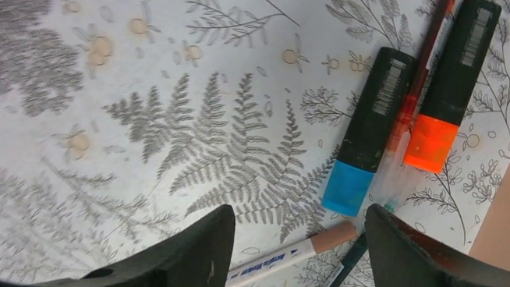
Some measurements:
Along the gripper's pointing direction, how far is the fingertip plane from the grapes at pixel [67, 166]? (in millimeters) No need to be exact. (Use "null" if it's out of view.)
null
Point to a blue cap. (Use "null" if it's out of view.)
[347, 189]
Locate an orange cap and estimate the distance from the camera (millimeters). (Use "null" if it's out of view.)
[435, 144], 209 mm
